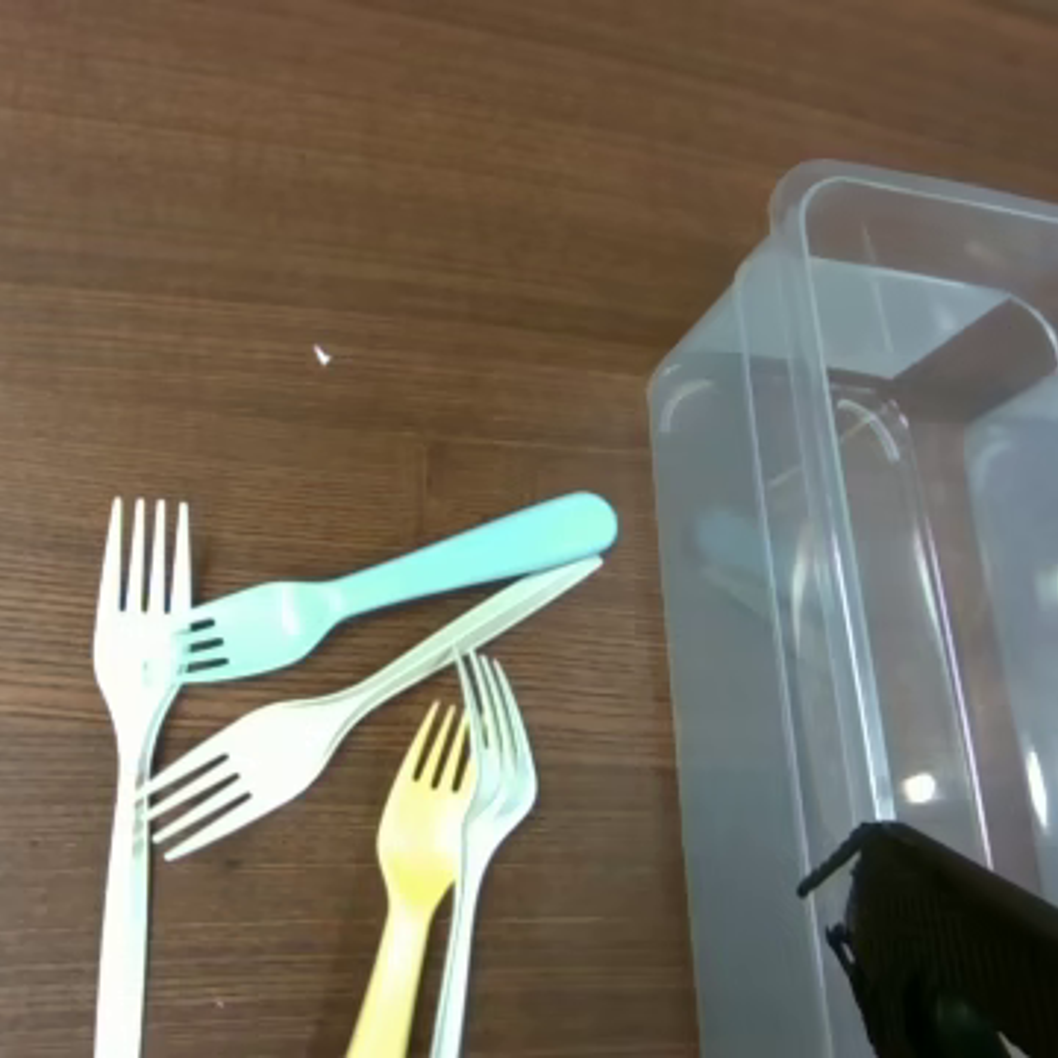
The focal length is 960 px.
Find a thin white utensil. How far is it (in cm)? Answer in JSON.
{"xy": [254, 765], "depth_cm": 27.0}
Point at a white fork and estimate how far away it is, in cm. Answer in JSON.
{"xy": [136, 650], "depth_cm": 27.1}
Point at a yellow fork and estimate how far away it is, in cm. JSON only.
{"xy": [421, 821], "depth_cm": 27.4}
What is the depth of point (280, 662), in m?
0.280
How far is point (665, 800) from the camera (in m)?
0.298
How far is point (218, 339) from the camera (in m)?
0.315
